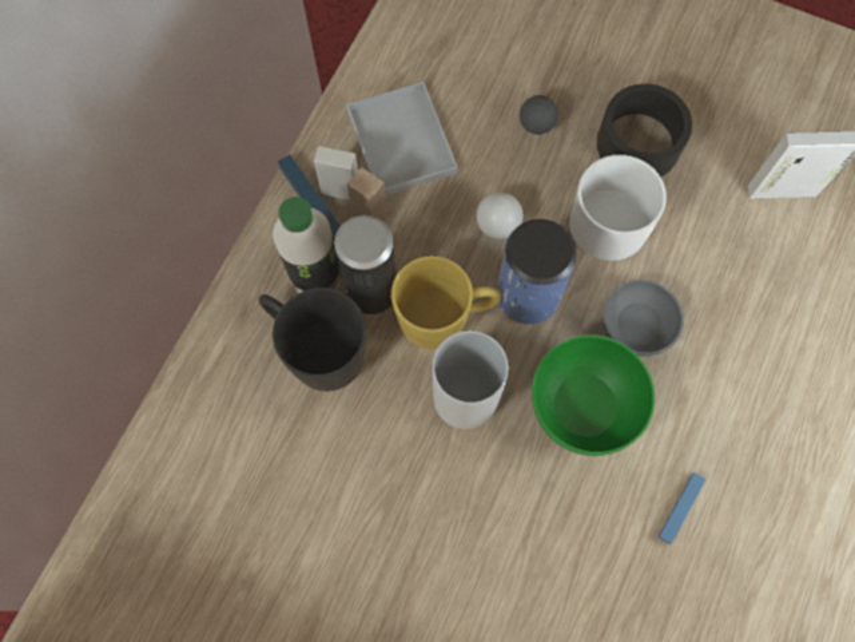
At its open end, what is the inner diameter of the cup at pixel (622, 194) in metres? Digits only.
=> 0.082
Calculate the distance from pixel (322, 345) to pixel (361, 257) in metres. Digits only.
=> 0.146
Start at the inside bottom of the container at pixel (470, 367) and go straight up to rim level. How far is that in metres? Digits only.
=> 0.111
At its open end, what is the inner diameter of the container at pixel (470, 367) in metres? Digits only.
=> 0.064
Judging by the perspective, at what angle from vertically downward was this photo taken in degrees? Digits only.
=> 19
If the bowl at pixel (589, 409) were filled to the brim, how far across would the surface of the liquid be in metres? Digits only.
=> 0.111
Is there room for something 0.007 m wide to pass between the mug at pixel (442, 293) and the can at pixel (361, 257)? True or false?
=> False.
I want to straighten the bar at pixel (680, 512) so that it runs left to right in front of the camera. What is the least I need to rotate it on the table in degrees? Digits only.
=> 57
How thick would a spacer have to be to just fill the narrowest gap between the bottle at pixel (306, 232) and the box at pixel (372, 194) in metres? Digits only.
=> 0.049
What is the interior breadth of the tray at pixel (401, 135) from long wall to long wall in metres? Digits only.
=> 0.087
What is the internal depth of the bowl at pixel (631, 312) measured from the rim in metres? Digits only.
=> 0.020
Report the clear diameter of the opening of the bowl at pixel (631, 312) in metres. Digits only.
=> 0.075
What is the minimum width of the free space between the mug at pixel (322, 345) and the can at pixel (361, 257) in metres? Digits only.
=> 0.012
